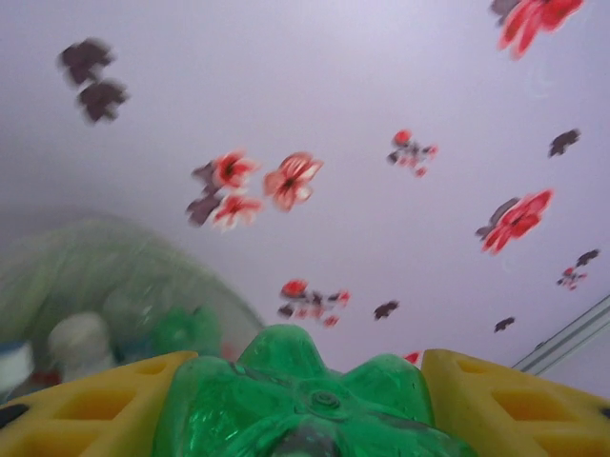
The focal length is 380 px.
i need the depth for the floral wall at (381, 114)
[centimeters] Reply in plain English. The distance between the lens and the floral wall at (381, 114) is 39.4 centimeters.
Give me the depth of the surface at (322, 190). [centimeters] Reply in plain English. From the viewpoint of this photo, the surface at (322, 190) is 42.8 centimeters away.
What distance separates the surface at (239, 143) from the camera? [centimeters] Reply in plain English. The surface at (239, 143) lies at roughly 37.2 centimeters from the camera.
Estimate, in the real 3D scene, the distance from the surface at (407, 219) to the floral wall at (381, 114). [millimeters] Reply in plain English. The distance from the surface at (407, 219) to the floral wall at (381, 114) is 151 millimeters.
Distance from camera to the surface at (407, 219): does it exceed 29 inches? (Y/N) N
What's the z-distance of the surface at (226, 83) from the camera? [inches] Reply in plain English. The surface at (226, 83) is at a depth of 13.3 inches.
